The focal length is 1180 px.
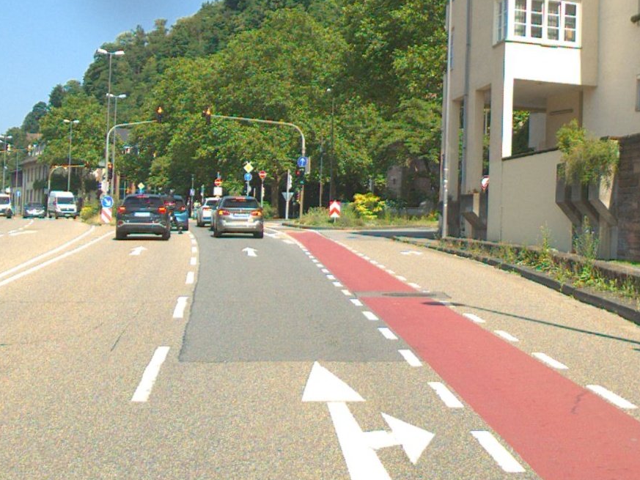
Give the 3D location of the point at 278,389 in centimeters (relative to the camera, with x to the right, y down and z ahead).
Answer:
(-31, 111, 928)

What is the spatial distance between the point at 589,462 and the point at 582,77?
3495 cm

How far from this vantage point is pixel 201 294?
18283 millimetres

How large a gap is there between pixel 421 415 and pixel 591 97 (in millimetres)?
34161

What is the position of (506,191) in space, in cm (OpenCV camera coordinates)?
(613, -152, 3887)

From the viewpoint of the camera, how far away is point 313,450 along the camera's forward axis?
7.13m

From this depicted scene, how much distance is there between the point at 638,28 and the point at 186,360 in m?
30.9

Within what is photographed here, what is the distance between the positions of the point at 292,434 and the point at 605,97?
3459cm

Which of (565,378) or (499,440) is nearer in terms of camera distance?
(499,440)

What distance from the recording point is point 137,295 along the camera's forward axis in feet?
59.7

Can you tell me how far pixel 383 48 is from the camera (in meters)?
79.3

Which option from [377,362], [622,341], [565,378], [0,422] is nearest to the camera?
[0,422]

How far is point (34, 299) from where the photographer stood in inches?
684

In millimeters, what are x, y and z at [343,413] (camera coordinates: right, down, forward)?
(169, 1166, 8416)

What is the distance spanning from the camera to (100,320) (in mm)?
14471

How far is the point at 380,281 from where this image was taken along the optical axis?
72.3 ft

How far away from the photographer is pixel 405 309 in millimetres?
16013

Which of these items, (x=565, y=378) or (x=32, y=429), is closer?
(x=32, y=429)

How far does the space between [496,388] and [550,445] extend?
2.19m

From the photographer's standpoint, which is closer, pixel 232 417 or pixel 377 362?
pixel 232 417

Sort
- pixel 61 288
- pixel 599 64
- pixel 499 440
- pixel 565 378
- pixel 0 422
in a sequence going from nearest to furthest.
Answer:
pixel 499 440 < pixel 0 422 < pixel 565 378 < pixel 61 288 < pixel 599 64

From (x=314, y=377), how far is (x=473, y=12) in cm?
3536

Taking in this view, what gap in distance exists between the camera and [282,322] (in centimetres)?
1429
